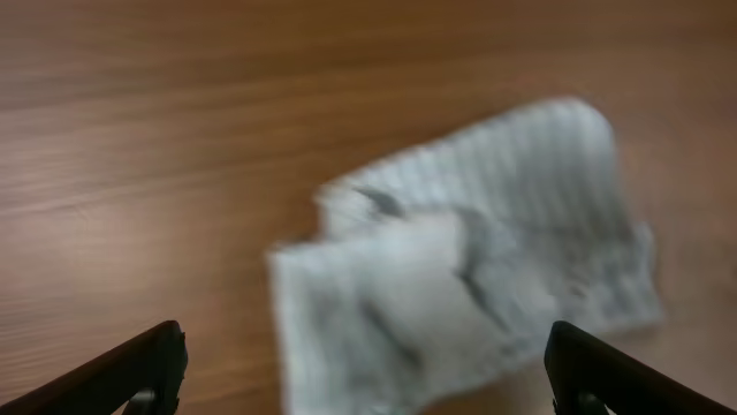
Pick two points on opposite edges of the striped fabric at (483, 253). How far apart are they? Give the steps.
Actual size ≈ 20.5 cm
Edges: (280, 330), (622, 201)
Size in pixels = √((622 − 280)² + (330 − 201)²) = 366 px
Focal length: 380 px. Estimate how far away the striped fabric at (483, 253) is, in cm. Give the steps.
Distance from the camera = focal length × actual size / size in pixels = 380 × 20.5 / 366 = 21.3 cm
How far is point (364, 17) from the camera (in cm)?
19.5
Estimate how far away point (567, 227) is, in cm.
21.1
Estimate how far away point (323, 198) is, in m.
0.191
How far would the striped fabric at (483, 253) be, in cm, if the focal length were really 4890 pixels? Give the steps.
Distance from the camera = focal length × actual size / size in pixels = 4890 × 20.5 / 366 = 273.9 cm
